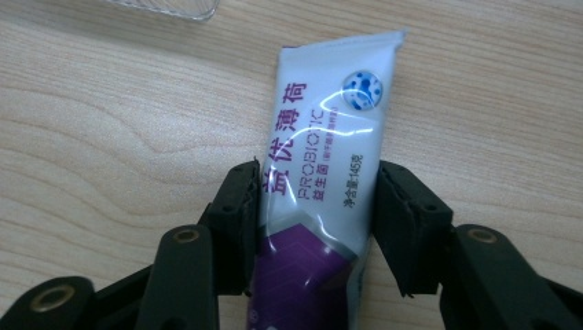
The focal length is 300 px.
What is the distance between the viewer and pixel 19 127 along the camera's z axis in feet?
0.382

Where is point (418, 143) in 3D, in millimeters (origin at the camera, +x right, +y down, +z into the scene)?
(49, -8, 114)

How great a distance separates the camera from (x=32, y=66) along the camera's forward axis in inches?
4.69

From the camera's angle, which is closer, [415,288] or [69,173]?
[415,288]

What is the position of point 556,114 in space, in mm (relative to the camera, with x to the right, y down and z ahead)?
(102, -19, 114)

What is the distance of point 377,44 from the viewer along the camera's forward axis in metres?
0.082

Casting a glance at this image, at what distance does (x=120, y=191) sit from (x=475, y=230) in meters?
0.116

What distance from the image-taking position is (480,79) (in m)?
0.116

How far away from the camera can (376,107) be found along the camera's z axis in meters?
0.081

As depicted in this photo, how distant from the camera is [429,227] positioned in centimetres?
6.6

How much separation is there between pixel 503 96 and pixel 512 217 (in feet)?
0.152

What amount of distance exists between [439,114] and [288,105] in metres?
0.065

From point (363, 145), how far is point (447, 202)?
5.2 centimetres

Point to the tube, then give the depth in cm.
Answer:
(319, 179), 8.1 cm

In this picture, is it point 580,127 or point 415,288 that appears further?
point 580,127

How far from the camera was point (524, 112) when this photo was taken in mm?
114

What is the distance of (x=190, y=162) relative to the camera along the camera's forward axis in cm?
11.4

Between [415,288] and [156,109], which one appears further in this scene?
[156,109]

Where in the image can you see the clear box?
(165,6)
